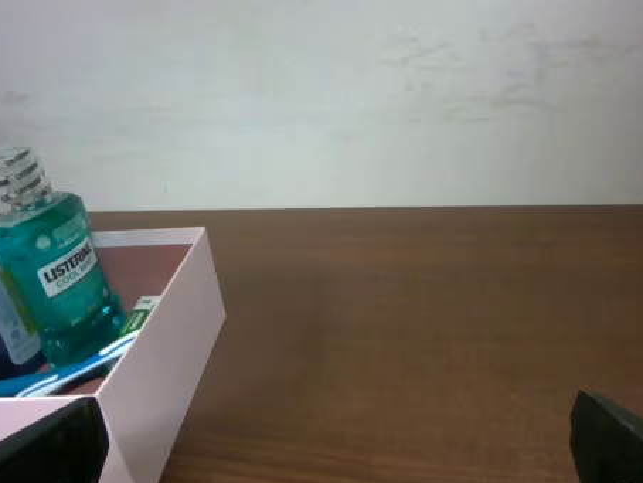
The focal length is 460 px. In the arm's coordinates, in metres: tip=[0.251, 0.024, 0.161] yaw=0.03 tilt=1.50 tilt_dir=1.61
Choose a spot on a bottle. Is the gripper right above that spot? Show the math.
Bottle: at (38, 235)
Spot straight below the gripper: below the image
Gap right in the image ≈ -0.213 m
Gap up in the image ≈ 0.227 m
Image right, in the arm's axes = (cos(yaw), sin(yaw)) = (cos(0.03), sin(0.03)) = (1.000, 0.030)
Image up, in the arm's axes = (-sin(yaw), cos(yaw)) = (-0.030, 1.000)
Move = gap right * image right + gap up * image up = -0.213 * (1.000, 0.030) + 0.227 * (-0.030, 1.000) = (-0.220, 0.221) m
Target = tip + move = (0.251, 0.024) + (-0.220, 0.221) = (0.031, 0.245) m
Distance to move = sqrt((-0.220)^2 + 0.221^2) = 0.312 m
Lined up (within 0.02 m)? 0.312 >= 0.02, so no
